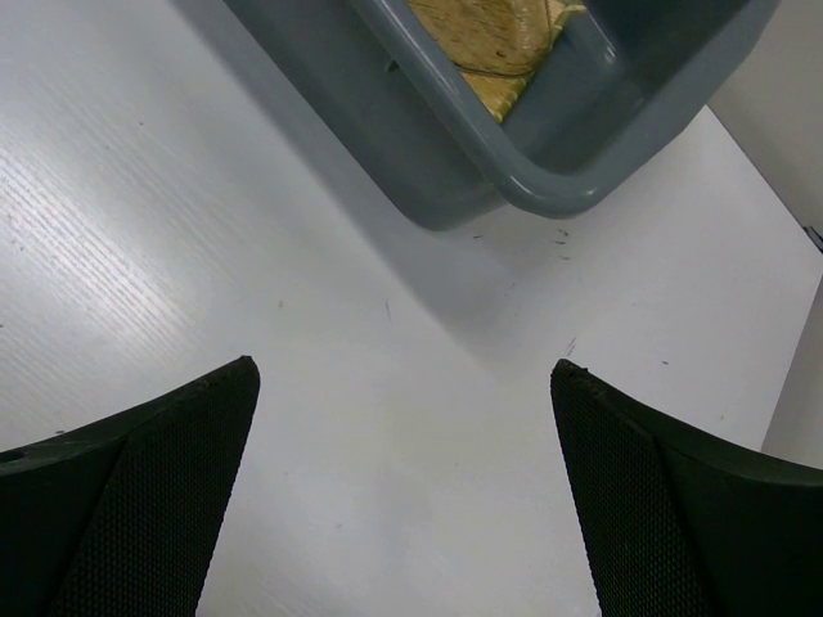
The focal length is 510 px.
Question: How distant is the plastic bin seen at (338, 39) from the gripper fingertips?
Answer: Distance is 8.1 inches.

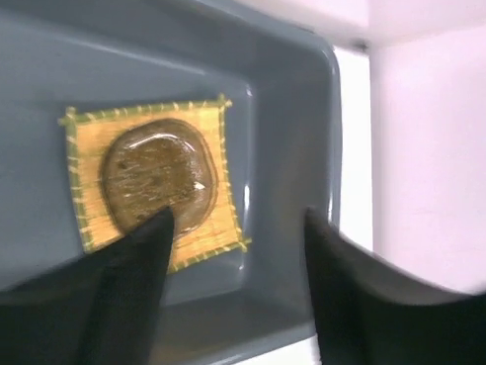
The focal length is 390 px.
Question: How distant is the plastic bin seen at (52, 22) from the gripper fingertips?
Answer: Distance is 14.6 inches.

